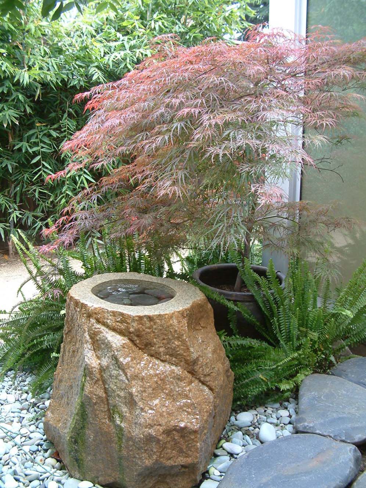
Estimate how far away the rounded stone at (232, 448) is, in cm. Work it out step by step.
Edge pixels: (222, 445), (242, 451)
True span ≈ 8.9 cm
Apparent span = √((242 - 222)² + (451 - 445)²) = 21 px
Focal length ≈ 420 px
Distance = focal length · true span / apparent span = 420 · 8.9 / 21 = 178.0 cm
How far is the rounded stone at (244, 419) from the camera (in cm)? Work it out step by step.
Edge pixels: (236, 419), (253, 419)
True span ≈ 8.1 cm
Apparent span = 253 - 236 = 17 px
Distance = focal length · true span / apparent span = 420 · 8.1 / 17 = 200.1 cm
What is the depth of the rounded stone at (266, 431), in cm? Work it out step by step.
Edge pixels: (266, 422), (266, 442)
True span ≈ 8.7 cm
Apparent span = 442 - 422 = 20 px
Distance = focal length · true span / apparent span = 420 · 8.7 / 20 = 182.7 cm
